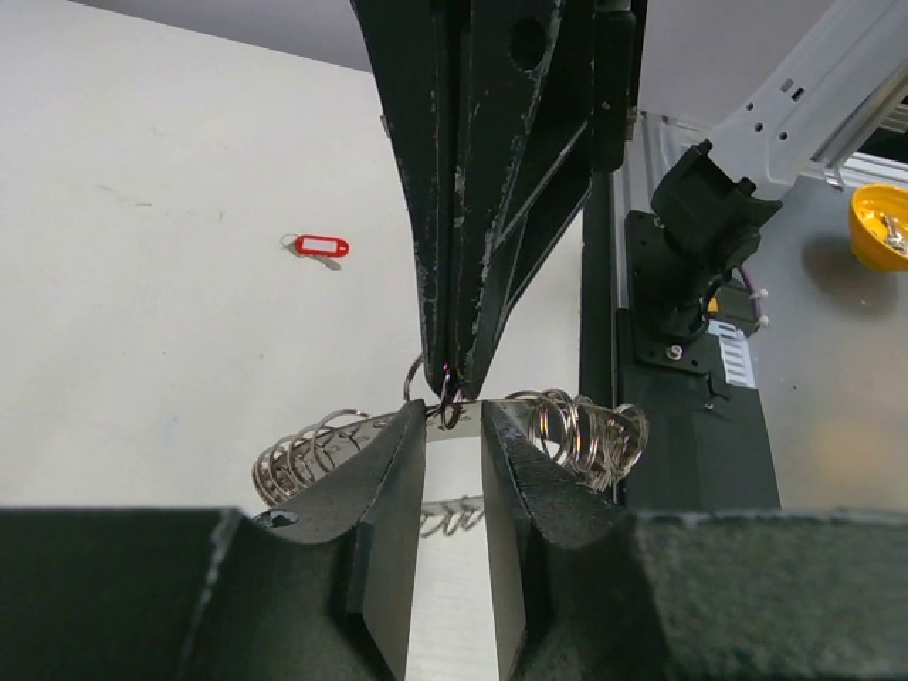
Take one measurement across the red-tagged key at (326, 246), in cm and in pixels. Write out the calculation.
Physical size: about 5.1 cm
Edge pixels: (292, 244), (349, 248)
Size in the image = sqrt((349 - 292)^2 + (248 - 244)^2) = 57 px
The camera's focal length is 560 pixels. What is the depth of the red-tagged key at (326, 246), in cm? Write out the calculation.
Depth = focal length * physical size / size in the image = 560 * 5.1 / 57 = 50.1 cm
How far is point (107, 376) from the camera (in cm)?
40.8
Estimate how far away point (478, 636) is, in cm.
35.4
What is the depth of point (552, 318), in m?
0.512
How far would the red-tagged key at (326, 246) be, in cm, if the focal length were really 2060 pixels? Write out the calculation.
Depth = focal length * physical size / size in the image = 2060 * 5.1 / 57 = 184.3 cm
